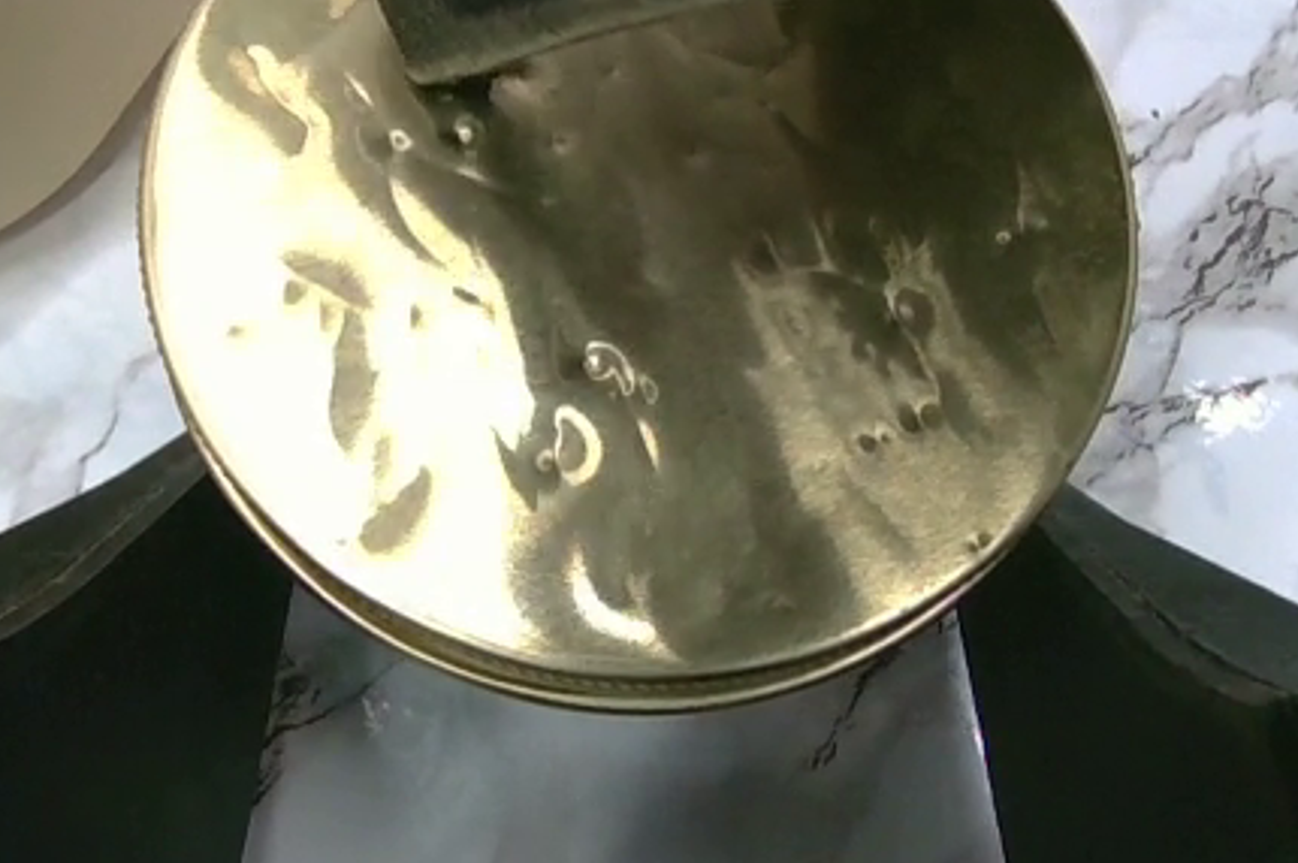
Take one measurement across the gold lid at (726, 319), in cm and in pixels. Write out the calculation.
Actual size ≈ 7.7 cm
Opposite edges: (146, 239), (1112, 373)
Size in the image = √((1112 - 146)² + (373 - 239)²) = 975 px
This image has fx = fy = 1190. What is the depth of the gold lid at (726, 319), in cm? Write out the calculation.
Distance = focal length · actual size / size in the image = 1190 · 7.7 / 975 = 9.4 cm
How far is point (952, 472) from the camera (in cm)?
9.2
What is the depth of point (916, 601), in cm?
8.9
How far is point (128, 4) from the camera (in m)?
0.147
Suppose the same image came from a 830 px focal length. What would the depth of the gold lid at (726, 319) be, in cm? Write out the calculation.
Distance = focal length · actual size / size in the image = 830 · 7.7 / 975 = 6.6 cm
